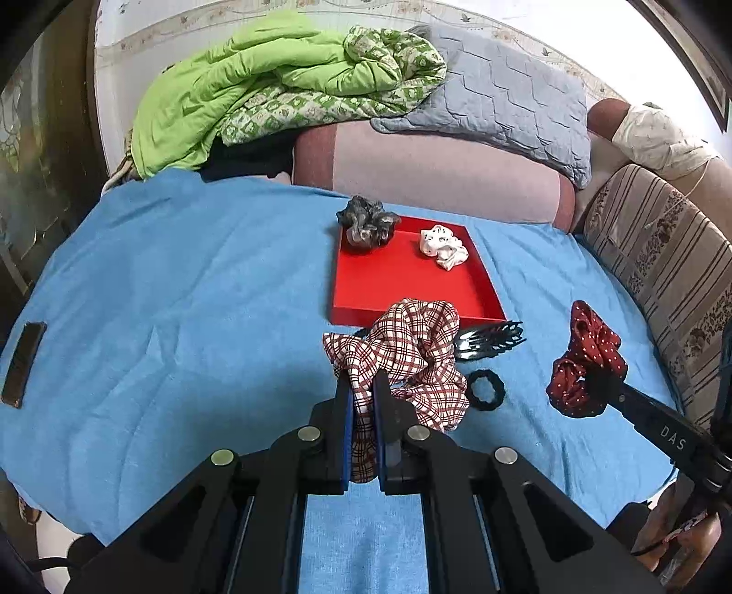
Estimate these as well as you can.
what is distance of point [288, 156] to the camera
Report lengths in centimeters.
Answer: 61.2 cm
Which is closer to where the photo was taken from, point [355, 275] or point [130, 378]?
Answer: point [130, 378]
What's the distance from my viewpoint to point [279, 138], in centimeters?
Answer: 56.6 cm
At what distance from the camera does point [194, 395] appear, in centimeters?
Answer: 25.2 cm
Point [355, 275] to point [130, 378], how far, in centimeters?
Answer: 34.3 cm
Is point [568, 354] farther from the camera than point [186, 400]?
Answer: nope
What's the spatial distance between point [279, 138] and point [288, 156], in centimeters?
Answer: 5.6 cm
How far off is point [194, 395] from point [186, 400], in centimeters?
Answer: 1.1 cm
